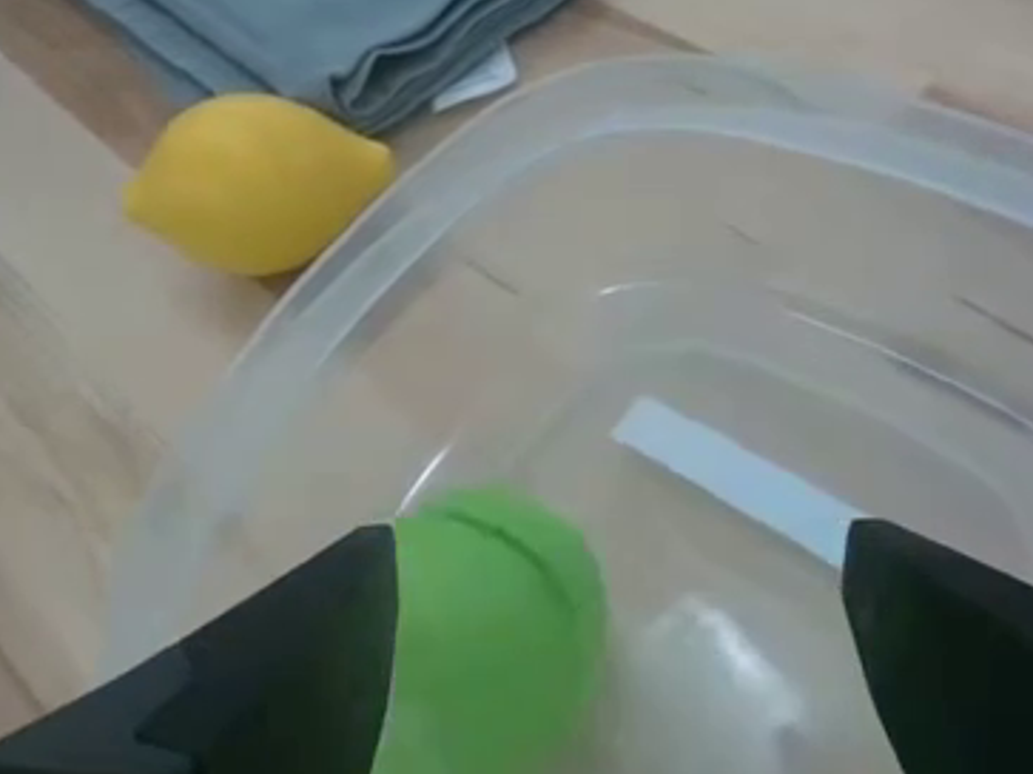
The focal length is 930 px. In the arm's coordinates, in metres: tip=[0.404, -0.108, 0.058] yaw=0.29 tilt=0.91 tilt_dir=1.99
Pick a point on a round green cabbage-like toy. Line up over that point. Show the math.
Round green cabbage-like toy: at (505, 596)
Going straight down, the gripper lands at: (655, 697)
Gap right in the image ≈ -0.017 m
Gap up in the image ≈ 0.002 m
Image right, in the arm's axes = (cos(yaw), sin(yaw)) = (cos(0.29), sin(0.29)) = (0.958, 0.286)
Image up, in the arm's axes = (-sin(yaw), cos(yaw)) = (-0.286, 0.958)
Move = gap right × image right + gap up × image up = -0.017 × (0.958, 0.286) + 0.002 × (-0.286, 0.958) = (-0.017, -0.003) m
Target = tip + move = (0.404, -0.108) + (-0.017, -0.003) = (0.387, -0.111) m
Distance to move = √((-0.017)² + (-0.003)²) = 0.017 m
Lined up already (within 0.02 m)? 0.017 < 0.02, so yes
